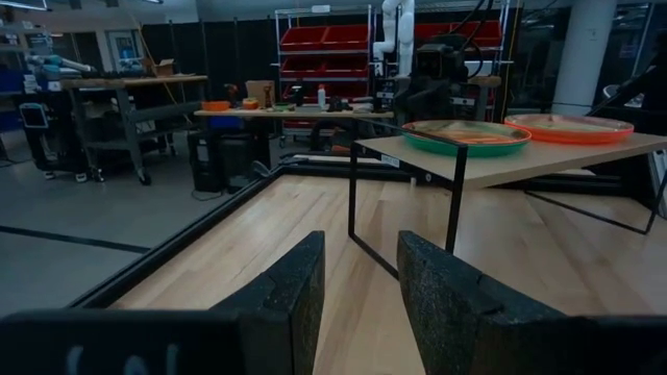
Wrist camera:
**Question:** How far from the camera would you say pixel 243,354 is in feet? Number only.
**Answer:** 0.1

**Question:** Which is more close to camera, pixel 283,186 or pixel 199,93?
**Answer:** pixel 283,186

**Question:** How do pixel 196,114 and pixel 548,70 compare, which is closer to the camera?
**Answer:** pixel 196,114

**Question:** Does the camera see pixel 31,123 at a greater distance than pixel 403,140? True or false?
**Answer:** true

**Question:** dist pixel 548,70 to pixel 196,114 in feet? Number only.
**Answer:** 14.2

